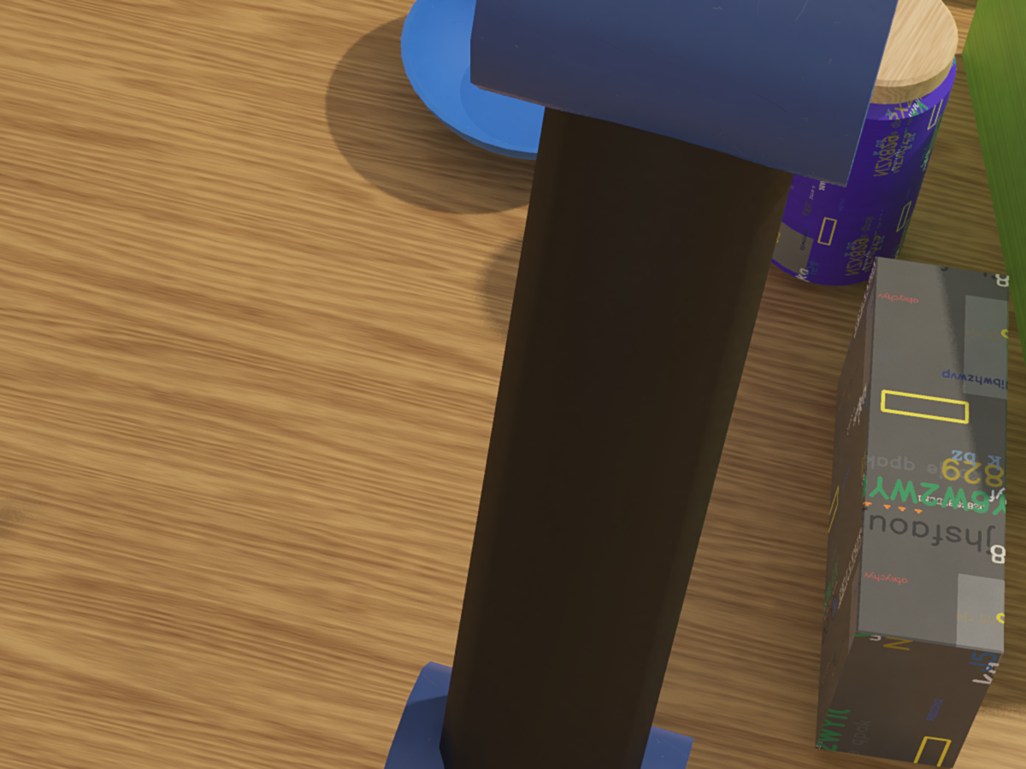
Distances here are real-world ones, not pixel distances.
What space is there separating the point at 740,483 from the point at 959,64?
0.954ft

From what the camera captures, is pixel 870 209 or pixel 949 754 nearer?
pixel 949 754

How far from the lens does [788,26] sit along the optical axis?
638mm

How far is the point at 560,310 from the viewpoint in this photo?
0.736m

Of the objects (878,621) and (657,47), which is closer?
(657,47)

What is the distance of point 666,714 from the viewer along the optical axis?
1129mm

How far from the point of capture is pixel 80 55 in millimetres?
1321

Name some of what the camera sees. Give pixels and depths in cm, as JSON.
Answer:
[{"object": "box", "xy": [916, 516], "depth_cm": 108.2}]

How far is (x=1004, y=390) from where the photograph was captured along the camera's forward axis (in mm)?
1123

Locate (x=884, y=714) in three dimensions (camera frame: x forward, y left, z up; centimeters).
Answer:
(109.5, -15.1, -13.4)

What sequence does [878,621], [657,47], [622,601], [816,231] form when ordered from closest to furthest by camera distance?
1. [657,47]
2. [622,601]
3. [878,621]
4. [816,231]

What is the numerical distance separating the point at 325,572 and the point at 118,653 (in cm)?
9.5

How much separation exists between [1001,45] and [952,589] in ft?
1.125

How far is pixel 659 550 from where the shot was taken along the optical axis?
0.800 m

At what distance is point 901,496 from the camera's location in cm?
108.7

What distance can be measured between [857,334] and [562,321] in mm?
472

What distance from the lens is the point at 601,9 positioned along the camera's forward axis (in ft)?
2.118

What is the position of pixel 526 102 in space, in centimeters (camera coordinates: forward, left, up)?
(132.0, -0.6, 13.8)
